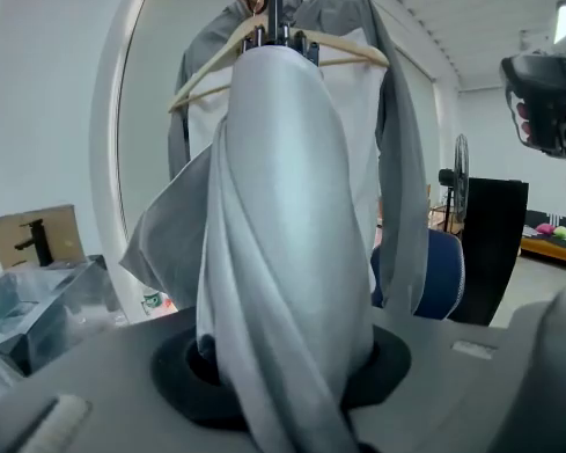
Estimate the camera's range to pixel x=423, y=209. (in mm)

Estimated at 236 millimetres.

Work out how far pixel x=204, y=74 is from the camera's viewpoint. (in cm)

Around 26.5 centimetres.

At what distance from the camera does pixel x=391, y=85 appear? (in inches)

Around 7.7 inches.

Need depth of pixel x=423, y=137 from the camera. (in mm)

Looks like 1667 millimetres.

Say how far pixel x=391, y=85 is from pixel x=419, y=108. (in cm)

The distance is about 237.4 centimetres.

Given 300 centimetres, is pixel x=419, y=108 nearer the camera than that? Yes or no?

yes

